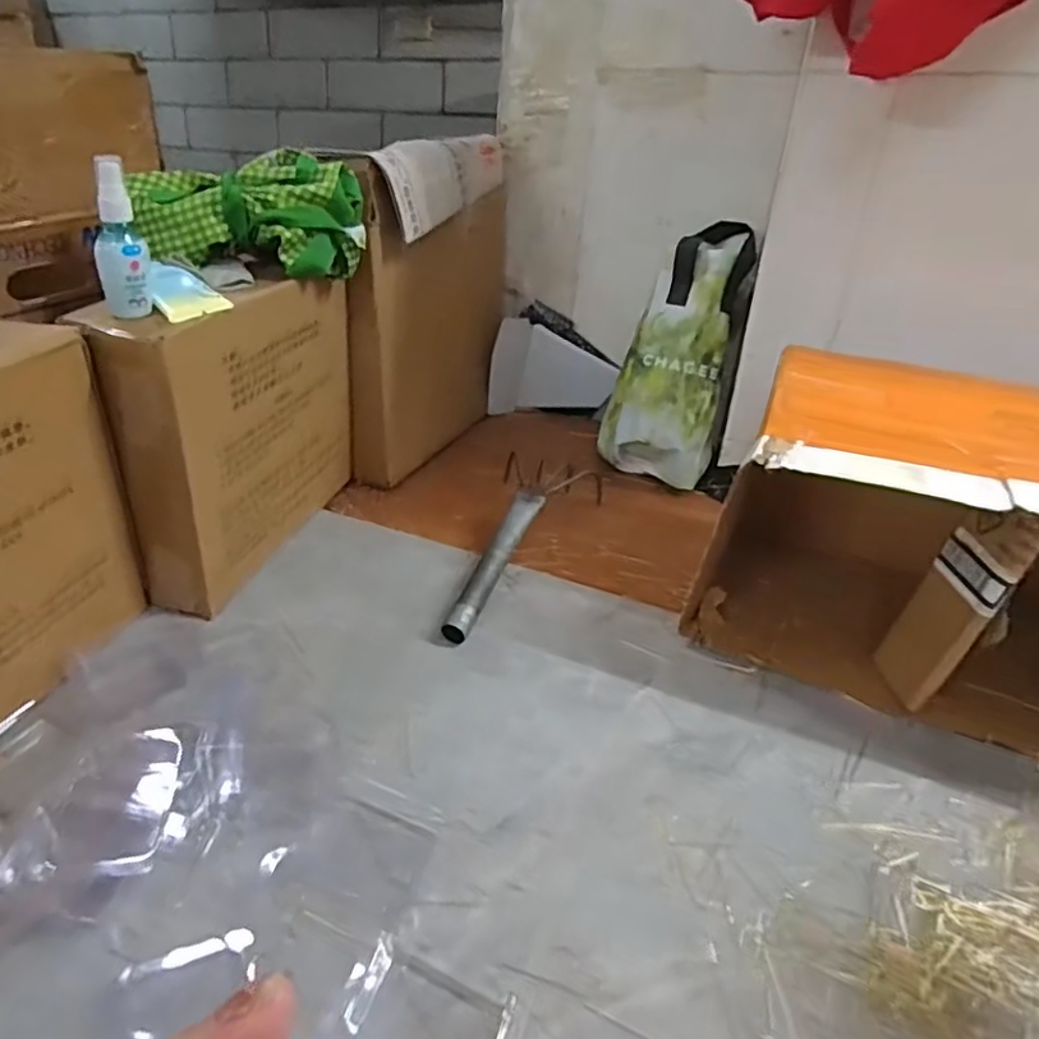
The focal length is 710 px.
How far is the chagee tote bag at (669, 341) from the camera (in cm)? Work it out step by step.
Edges: (736, 220), (650, 478)
Physical size: about 33.4 cm
Size in the image = sqrt((736 - 650)^2 + (478 - 220)^2) = 272 px
Depth = focal length * physical size / size in the image = 710 * 33.4 / 272 = 87.2 cm
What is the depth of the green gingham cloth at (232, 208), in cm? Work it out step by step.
Edges: (133, 214), (362, 214)
Physical size: about 21.7 cm
Size in the image = 362 - 133 = 229 px
Depth = focal length * physical size / size in the image = 710 * 21.7 / 229 = 67.3 cm
